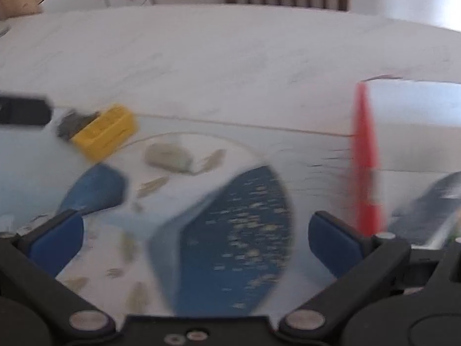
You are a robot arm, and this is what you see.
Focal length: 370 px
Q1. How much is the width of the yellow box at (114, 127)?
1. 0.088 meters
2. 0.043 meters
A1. 2. 0.043 meters

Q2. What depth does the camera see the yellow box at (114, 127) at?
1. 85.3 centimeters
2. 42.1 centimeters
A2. 2. 42.1 centimeters

